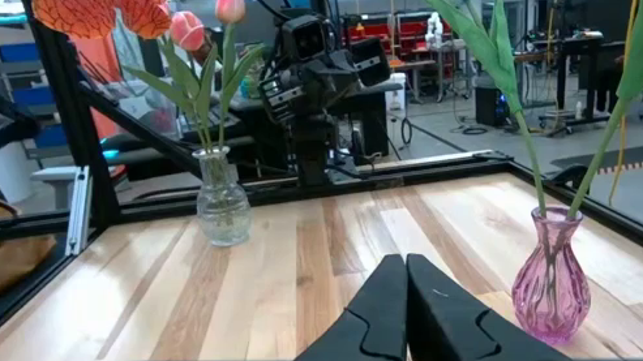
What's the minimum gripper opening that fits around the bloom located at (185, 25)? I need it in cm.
3.5 cm
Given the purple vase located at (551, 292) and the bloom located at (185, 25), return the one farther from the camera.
the bloom
